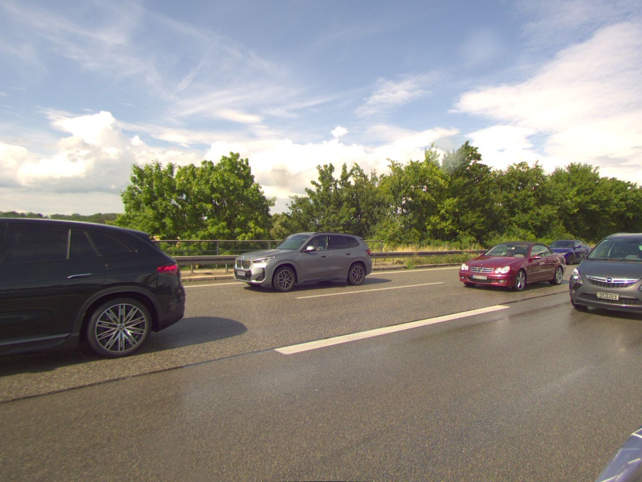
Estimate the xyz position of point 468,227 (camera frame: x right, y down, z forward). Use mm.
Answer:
(11385, -959, 30685)

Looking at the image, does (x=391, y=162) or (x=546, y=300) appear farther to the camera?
(x=391, y=162)

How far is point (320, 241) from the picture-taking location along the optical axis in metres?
12.2

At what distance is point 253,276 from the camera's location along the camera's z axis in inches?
433

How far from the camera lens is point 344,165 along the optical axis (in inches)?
1141

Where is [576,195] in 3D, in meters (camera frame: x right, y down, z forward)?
(27.27, -4.62, 42.18)

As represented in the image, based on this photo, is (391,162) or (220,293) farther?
(391,162)

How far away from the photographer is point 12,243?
471 centimetres

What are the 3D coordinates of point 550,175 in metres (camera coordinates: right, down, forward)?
(27.45, -7.50, 47.36)

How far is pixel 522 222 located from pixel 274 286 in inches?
1432

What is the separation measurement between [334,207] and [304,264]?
16814 mm

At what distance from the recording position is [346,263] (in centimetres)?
1209

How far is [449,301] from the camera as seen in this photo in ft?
29.8

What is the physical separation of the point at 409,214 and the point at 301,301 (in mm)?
20926

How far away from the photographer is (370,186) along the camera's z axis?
94.7 feet

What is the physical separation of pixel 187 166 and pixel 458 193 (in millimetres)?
20204

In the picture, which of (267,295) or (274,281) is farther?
(274,281)

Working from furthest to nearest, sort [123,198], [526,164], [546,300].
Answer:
1. [526,164]
2. [123,198]
3. [546,300]

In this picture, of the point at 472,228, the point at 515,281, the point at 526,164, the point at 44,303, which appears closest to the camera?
the point at 44,303

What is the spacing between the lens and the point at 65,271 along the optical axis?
4634mm

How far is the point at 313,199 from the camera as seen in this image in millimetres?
26827

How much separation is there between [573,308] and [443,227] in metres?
23.8

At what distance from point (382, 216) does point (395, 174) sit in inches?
125
